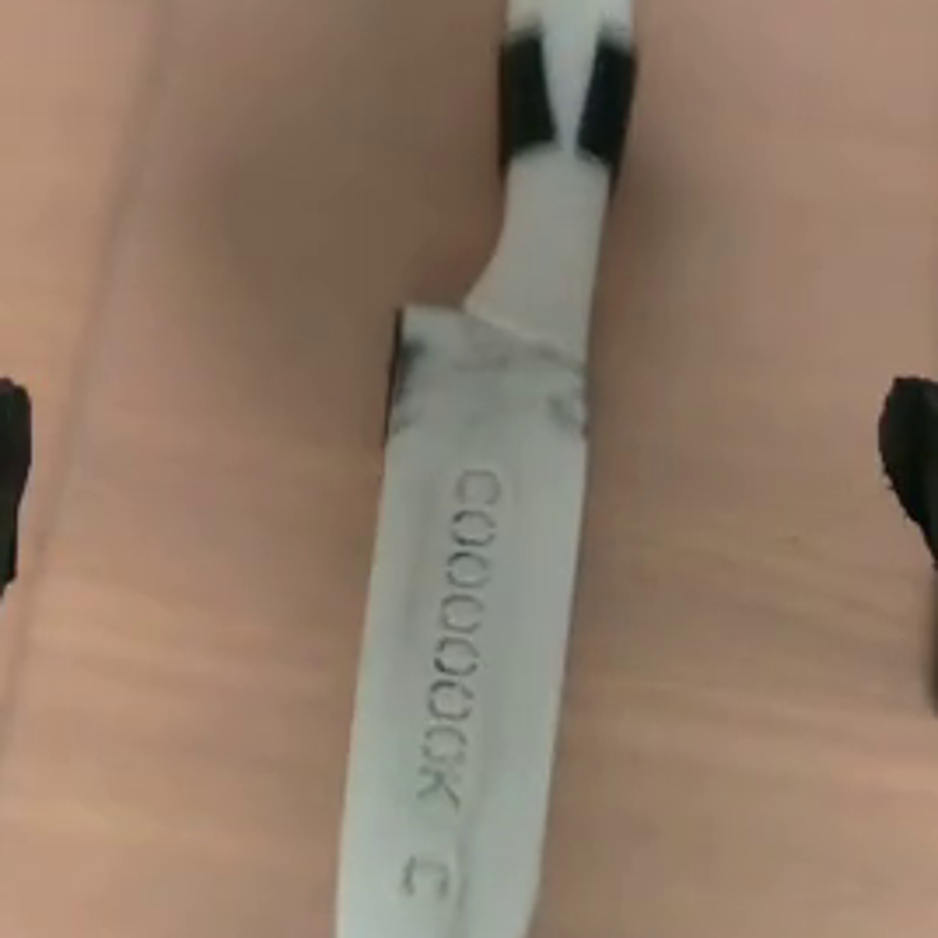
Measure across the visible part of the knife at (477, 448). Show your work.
Physical span: about 3.9 cm
Endpoints: (385, 438), (586, 461)
Span in the image = sqrt((586 - 385)^2 + (461 - 438)^2) = 202 px
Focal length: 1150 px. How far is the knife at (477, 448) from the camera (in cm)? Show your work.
Depth = focal length * physical span / span in the image = 1150 * 3.9 / 202 = 22.2 cm
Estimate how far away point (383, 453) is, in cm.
23.2
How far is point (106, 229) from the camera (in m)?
0.244
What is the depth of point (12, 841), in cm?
22.1
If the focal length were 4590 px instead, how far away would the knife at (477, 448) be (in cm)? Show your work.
Depth = focal length * physical span / span in the image = 4590 * 3.9 / 202 = 88.6 cm
